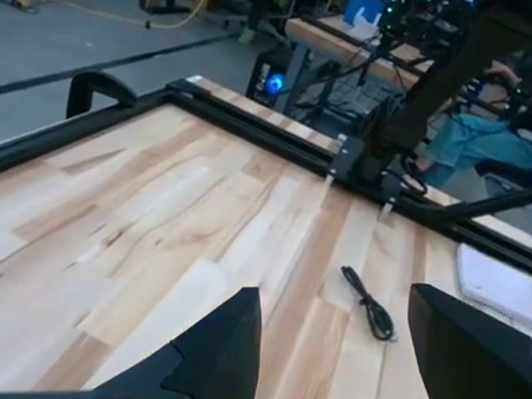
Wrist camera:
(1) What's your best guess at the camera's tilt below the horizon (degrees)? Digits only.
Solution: 30
